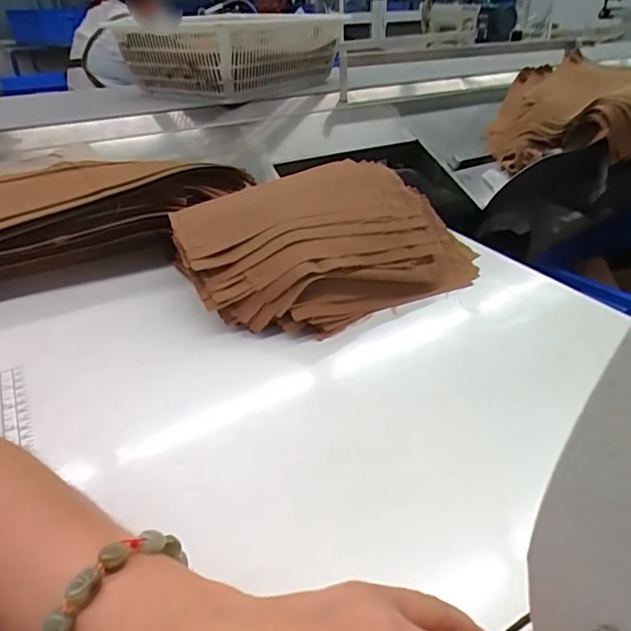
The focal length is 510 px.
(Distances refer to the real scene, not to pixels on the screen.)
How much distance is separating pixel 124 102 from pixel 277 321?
86.2 centimetres

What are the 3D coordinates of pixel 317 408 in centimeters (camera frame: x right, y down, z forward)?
(0.2, 8.9, 48.5)

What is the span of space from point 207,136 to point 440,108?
0.563 m

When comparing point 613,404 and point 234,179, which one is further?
point 234,179

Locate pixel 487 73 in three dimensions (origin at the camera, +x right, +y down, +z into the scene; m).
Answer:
(0.422, -0.594, 1.244)

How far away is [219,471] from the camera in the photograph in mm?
507

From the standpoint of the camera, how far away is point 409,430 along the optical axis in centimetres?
49.7

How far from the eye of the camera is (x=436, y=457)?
503 mm

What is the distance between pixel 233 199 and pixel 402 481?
0.335 meters

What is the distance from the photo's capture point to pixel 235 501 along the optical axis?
1.690 feet

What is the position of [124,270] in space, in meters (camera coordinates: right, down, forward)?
(-0.209, -0.049, 0.552)

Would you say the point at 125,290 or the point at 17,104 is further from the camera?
the point at 17,104

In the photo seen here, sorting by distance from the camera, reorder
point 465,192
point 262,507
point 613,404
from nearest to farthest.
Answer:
1. point 613,404
2. point 262,507
3. point 465,192

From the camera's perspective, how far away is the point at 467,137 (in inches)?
50.70

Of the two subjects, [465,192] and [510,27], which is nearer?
[465,192]

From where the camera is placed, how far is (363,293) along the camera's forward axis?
47.2cm

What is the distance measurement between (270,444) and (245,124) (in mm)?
665

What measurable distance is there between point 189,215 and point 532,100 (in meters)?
0.868

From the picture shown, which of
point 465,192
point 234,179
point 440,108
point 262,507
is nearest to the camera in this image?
point 262,507

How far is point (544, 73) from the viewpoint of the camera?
113.6 cm

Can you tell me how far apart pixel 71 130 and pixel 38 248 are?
0.479 meters

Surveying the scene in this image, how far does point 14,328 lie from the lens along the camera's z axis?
18.13 inches

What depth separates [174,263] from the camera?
55.6cm
